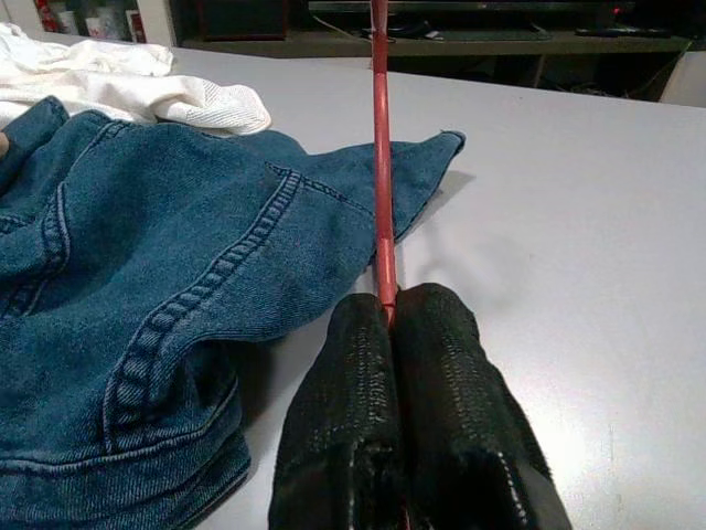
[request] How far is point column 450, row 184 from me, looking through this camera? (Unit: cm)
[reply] 34 cm from the camera.
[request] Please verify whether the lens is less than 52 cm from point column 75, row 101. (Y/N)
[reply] Y
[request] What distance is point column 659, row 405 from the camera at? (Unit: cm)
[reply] Roughly 18 cm from the viewpoint.
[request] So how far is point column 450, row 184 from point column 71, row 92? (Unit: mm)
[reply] Around 343 mm.
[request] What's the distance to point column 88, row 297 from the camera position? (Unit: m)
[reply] The depth is 0.19 m.
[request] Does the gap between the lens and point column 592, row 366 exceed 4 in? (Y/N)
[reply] Y
